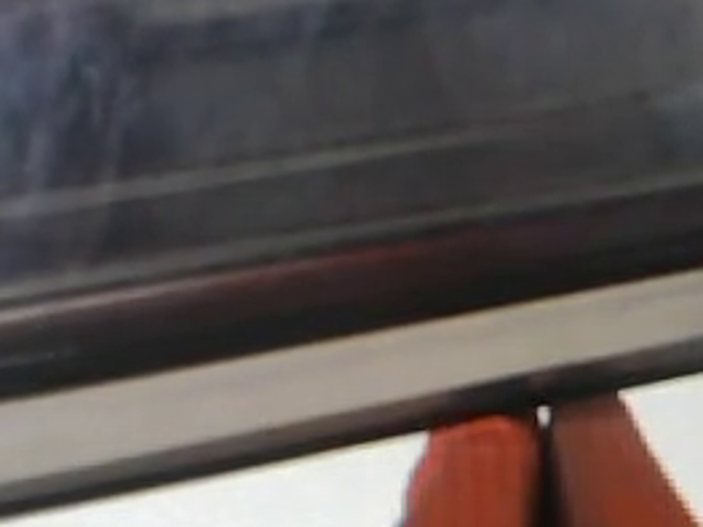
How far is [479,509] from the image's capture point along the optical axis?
3.71 inches

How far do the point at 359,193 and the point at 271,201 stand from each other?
0.039ft

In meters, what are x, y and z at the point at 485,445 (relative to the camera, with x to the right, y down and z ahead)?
(0.010, 0.014, 0.104)

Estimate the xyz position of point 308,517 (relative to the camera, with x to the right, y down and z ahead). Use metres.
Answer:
(-0.006, 0.036, 0.197)

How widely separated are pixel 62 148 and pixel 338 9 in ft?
0.13

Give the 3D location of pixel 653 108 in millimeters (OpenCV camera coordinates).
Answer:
(42, -22, 180)

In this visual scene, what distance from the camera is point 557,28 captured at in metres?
0.18

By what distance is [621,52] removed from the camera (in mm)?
178

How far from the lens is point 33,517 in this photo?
19.6cm

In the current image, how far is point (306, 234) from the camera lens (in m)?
0.18

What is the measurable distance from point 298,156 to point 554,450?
0.09 meters

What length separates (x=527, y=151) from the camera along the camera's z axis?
0.18 meters

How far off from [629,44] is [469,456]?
0.09 m

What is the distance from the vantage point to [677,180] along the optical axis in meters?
0.18

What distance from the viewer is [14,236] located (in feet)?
0.60

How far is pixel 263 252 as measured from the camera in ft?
0.60
